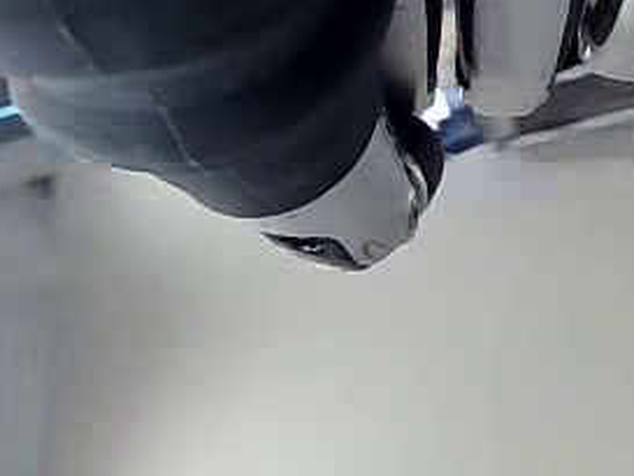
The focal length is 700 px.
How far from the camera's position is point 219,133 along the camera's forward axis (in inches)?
3.25

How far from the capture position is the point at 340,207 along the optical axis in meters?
0.12

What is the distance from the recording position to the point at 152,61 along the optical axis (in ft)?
0.23

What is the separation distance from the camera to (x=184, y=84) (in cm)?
7.3

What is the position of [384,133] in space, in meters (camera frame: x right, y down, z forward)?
(0.011, -0.017, 0.110)

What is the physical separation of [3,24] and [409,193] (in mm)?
95

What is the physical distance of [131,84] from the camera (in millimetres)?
72

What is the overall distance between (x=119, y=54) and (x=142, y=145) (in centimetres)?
1.7

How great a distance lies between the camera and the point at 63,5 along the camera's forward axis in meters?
0.06

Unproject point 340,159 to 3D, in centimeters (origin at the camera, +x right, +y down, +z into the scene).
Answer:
(0.4, -1.1, 10.0)

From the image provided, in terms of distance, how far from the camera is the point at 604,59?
121mm

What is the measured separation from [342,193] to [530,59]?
0.04 metres

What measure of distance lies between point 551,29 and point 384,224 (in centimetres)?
5.7

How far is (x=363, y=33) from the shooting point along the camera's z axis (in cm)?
8.0

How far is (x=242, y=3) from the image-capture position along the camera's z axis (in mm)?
65

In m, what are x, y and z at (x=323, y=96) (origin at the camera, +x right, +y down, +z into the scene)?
(0.001, -0.017, 0.083)
